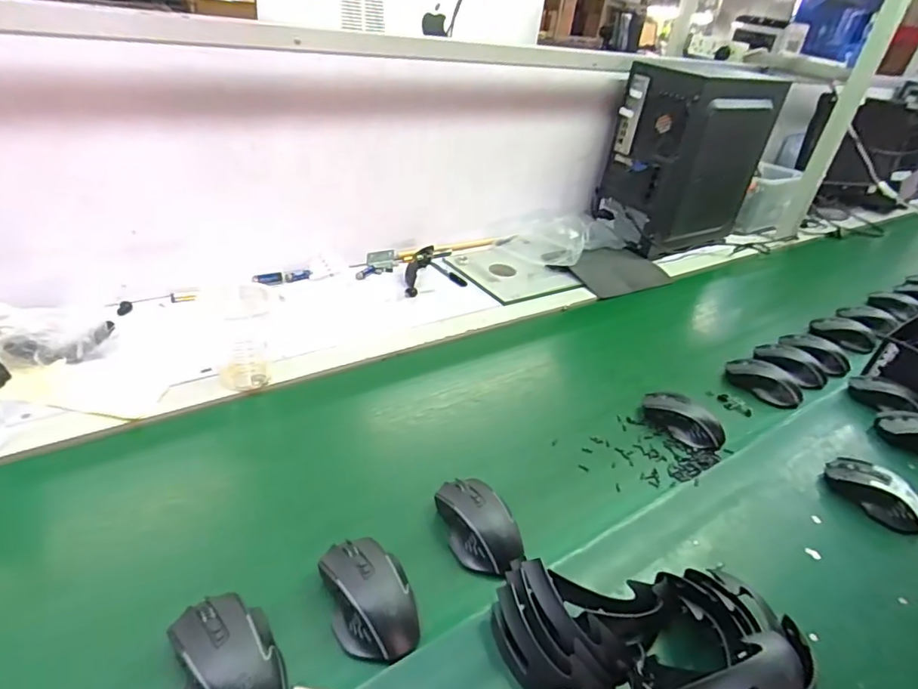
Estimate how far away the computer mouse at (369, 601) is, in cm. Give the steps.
Edge pixels: (360, 538), (389, 663)
Physical span ≈ 11.7 cm
Span in pixels = √((389 − 360)² + (663 − 538)²) = 128 px
Focal length ≈ 550 px
Distance = focal length × physical span ÷ span in pixels = 550 × 11.7 ÷ 128 = 50.3 cm
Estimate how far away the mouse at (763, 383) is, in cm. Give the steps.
Edge pixels: (728, 362), (802, 402)
Physical span ≈ 13.4 cm
Span in pixels = √((802 − 728)² + (402 − 362)²) = 84 px
Distance = focal length × physical span ÷ span in pixels = 550 × 13.4 ÷ 84 = 87.7 cm
